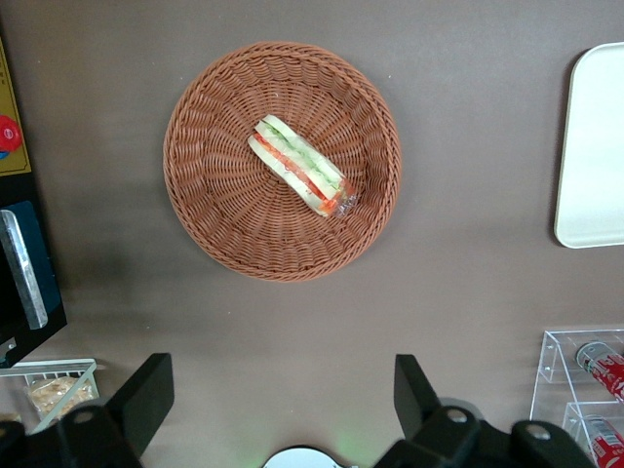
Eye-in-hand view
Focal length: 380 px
Q1. camera to the round reddish-brown woven basket at (215, 224) distance pls
[mm] No need to be exact. Format: JSON
A1. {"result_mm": 519}

Q2. Work out whether the cream tray at (595, 146) or the sandwich at (300, 166) is the more distant one. Format: JSON
A2. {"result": "cream tray"}

Q3. Who's closer to the camera, the point at (235, 50) or the point at (157, 340)? Format: JSON
A3. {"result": "point at (235, 50)"}

Q4. How far back from the point at (8, 245) is the point at (354, 393) along the optical axis, in mm? No need to be exact. Format: JSON
A4. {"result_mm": 203}

Q5. Estimate the distance from the camera to the point at (255, 224). [mm] No need to be exact. Format: JSON
A5. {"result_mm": 533}

